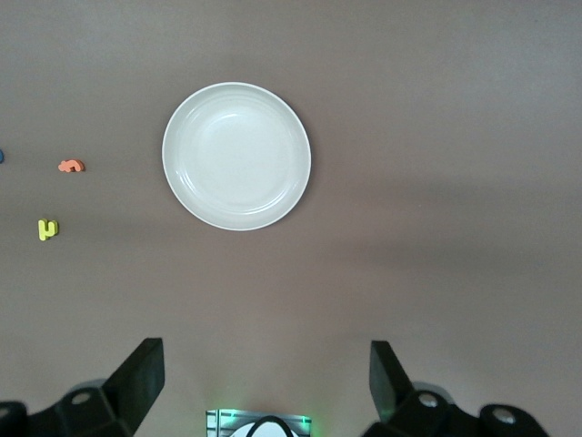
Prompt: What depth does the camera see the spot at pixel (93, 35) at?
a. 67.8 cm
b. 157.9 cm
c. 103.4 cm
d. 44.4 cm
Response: d.

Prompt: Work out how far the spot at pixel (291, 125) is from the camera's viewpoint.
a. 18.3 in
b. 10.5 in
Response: a.

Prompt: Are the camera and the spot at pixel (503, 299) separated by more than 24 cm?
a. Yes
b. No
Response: a.

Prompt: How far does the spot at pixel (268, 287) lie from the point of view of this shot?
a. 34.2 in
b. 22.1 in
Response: b.

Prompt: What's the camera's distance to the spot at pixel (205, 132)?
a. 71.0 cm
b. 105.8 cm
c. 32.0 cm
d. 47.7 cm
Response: d.

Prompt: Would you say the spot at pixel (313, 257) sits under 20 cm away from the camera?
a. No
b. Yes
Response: a.

